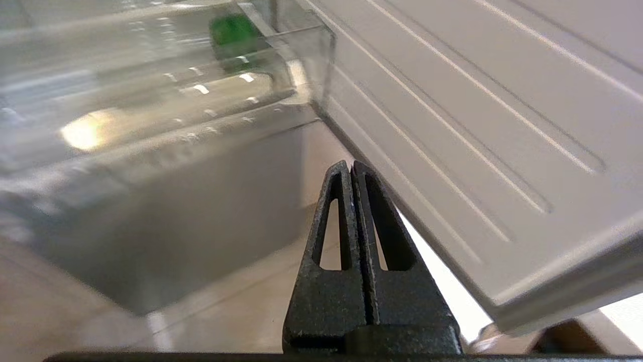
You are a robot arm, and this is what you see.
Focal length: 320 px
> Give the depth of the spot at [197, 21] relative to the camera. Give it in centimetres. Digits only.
58.2
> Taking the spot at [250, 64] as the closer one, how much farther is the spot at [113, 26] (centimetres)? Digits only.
11.5
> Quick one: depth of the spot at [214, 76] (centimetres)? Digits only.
40.8
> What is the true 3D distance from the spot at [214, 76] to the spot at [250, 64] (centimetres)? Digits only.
5.2
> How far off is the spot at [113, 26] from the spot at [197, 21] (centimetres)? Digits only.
13.8
